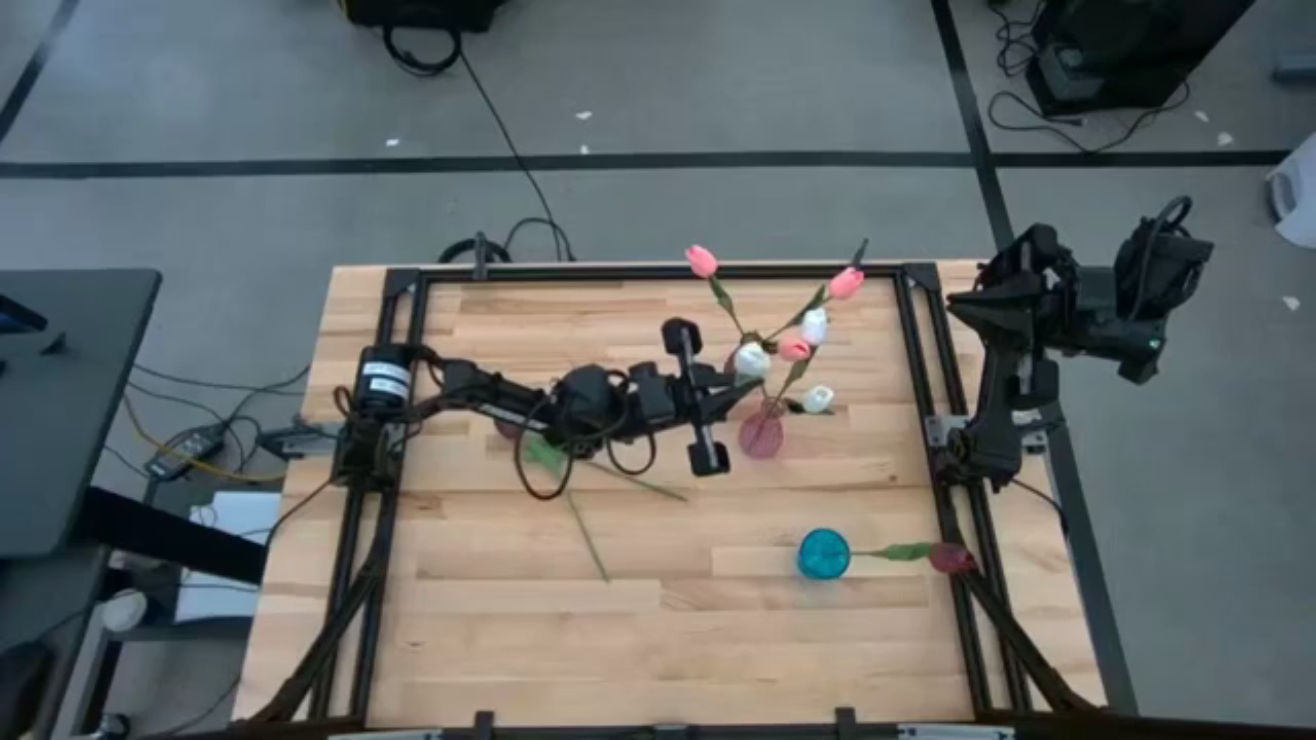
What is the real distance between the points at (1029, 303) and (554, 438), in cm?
55.0
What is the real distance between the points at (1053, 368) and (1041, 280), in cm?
9.5
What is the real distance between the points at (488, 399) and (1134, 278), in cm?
66.5
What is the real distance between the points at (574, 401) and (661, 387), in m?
0.101
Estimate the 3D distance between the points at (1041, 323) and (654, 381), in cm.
39.0
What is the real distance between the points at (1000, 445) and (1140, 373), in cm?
26.8
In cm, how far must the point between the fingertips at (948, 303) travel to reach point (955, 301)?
0.9
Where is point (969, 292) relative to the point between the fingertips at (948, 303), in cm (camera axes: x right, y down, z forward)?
1.8, -1.0, -0.5
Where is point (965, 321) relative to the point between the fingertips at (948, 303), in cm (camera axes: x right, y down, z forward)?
1.6, 1.9, -0.1
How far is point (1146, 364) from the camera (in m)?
0.648
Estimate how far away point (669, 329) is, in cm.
76.4
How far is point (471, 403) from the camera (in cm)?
71.7
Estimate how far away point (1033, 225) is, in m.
0.659
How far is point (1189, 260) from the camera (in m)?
0.606
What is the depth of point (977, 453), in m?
0.906
